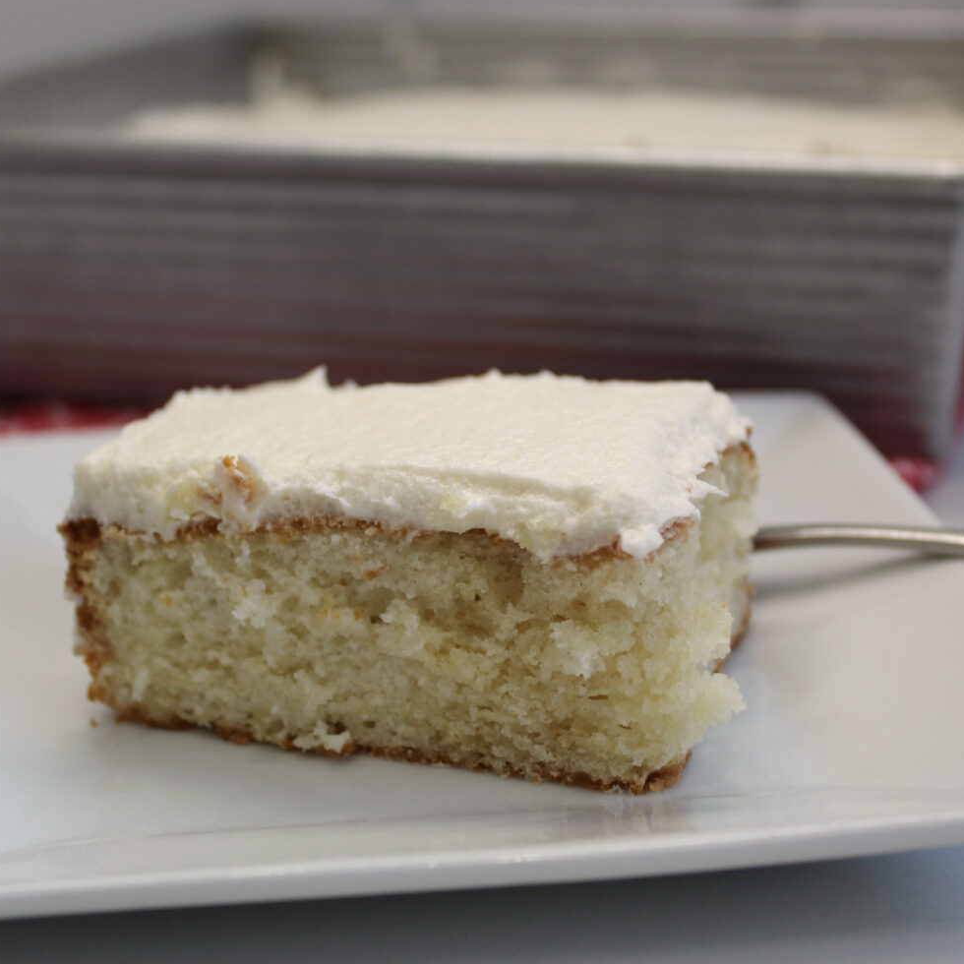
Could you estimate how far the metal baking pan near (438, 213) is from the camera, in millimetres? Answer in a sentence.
In this image, the depth of the metal baking pan near (438, 213) is roughly 373 mm.
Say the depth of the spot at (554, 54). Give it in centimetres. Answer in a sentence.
Seen from the camera, the spot at (554, 54) lies at a depth of 52.2 cm.
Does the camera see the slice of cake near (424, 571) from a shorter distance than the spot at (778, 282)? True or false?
True
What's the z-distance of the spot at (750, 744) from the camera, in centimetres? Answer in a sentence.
The z-distance from the camera to the spot at (750, 744) is 28.4 cm.
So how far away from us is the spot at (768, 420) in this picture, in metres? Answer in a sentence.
The spot at (768, 420) has a depth from the camera of 0.351 m.
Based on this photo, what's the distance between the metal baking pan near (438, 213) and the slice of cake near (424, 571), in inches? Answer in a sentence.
Measured point to point, the metal baking pan near (438, 213) and the slice of cake near (424, 571) are 4.2 in apart.
